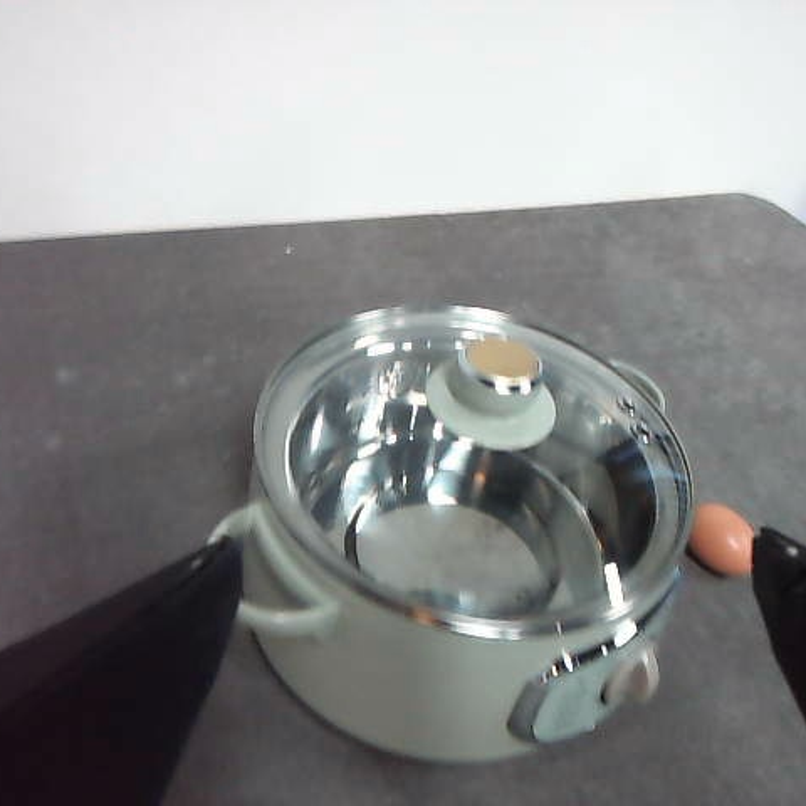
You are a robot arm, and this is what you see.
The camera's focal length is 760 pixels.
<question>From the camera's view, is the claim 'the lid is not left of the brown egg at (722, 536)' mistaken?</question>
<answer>Yes.</answer>
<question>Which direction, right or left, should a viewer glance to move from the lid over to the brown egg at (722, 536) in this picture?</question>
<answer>Right.</answer>
